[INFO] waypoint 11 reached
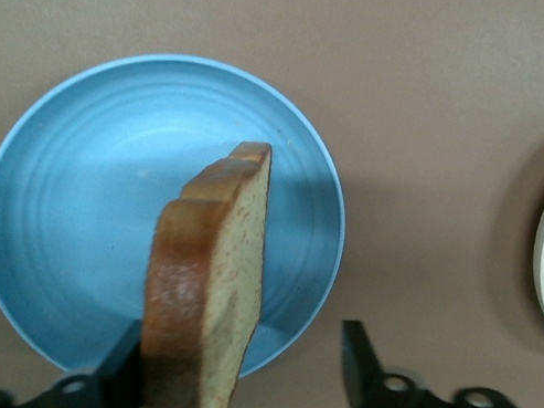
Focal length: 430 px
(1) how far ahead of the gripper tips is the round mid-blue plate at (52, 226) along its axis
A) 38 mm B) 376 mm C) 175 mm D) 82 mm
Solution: D
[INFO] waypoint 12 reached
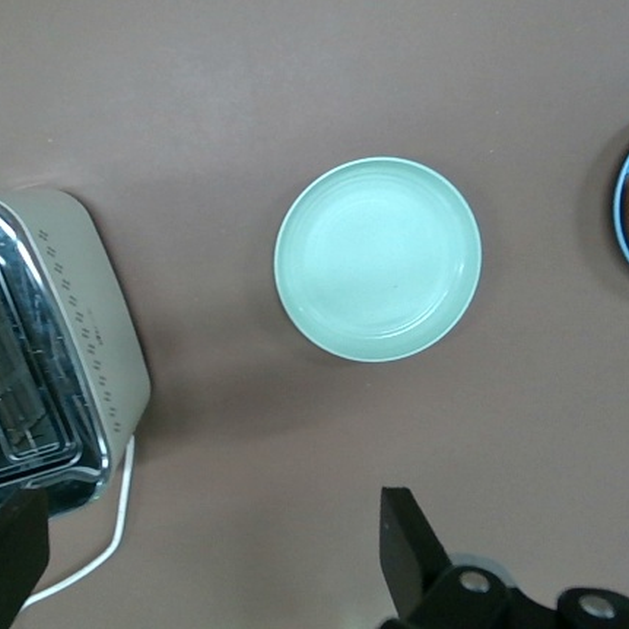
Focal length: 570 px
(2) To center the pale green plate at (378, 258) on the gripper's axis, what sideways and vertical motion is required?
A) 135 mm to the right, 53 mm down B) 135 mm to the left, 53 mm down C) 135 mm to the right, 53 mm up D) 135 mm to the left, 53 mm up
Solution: C
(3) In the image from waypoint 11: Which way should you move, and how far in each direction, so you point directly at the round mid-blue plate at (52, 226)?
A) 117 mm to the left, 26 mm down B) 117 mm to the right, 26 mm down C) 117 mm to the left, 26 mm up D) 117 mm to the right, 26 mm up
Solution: C
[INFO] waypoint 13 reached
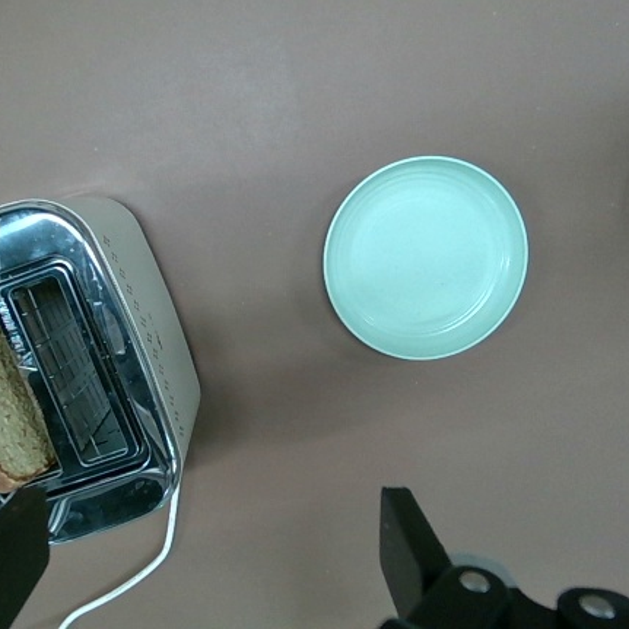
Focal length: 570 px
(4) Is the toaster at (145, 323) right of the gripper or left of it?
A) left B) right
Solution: A
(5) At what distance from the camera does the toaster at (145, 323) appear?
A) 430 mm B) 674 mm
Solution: A
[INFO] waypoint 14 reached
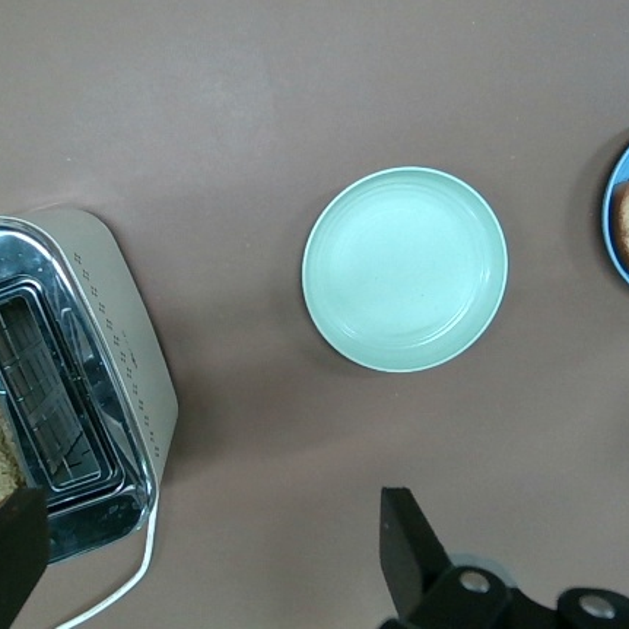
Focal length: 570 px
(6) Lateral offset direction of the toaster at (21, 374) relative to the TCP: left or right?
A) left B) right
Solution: A
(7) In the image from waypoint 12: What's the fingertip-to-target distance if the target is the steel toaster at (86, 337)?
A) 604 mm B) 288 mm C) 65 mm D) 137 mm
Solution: B
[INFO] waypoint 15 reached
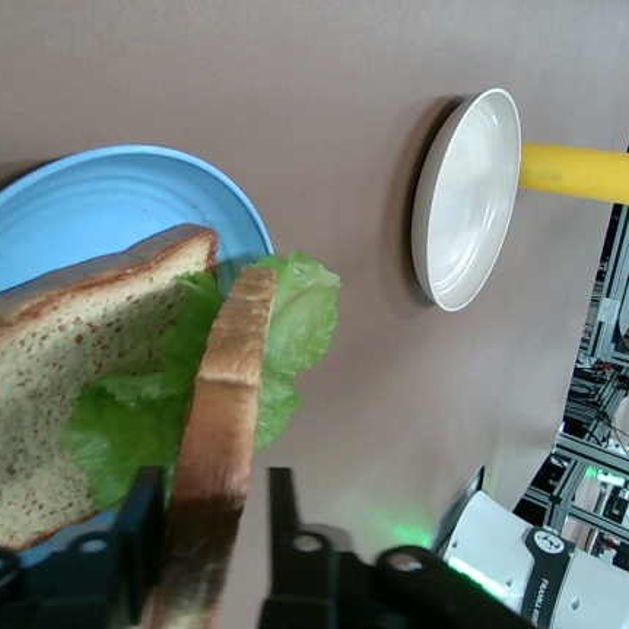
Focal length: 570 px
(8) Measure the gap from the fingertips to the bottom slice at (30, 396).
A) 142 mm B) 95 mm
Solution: B
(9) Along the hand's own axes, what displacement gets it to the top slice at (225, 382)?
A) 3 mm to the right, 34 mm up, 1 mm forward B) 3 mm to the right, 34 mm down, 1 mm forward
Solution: A
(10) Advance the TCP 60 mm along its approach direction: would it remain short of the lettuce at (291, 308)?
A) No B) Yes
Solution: B
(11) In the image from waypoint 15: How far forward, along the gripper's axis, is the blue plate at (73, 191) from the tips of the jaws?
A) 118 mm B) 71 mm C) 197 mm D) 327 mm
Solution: B
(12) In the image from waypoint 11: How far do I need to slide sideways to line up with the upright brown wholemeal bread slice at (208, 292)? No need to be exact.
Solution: 7 mm to the left
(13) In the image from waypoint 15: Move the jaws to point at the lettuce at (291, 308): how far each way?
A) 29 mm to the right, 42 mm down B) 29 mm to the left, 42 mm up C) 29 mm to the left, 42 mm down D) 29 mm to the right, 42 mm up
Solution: D
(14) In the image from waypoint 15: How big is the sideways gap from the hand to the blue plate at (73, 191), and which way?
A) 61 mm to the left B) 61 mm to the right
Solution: A
